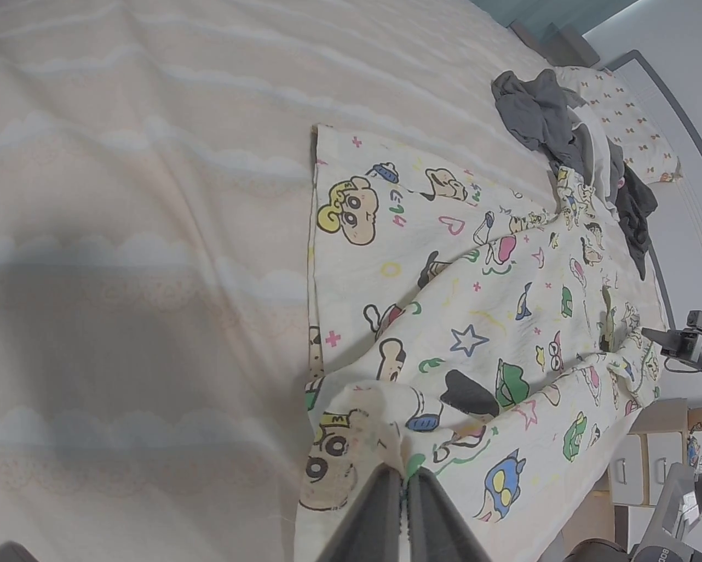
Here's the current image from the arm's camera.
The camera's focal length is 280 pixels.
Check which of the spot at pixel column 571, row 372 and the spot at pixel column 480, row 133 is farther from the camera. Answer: the spot at pixel column 480, row 133
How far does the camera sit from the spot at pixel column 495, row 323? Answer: 18.9 cm
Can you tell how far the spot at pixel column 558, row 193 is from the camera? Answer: 36.2 cm
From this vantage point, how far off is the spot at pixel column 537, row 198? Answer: 33.4 cm
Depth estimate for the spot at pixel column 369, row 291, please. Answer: 15.4 cm
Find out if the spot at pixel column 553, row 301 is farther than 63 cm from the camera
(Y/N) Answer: N
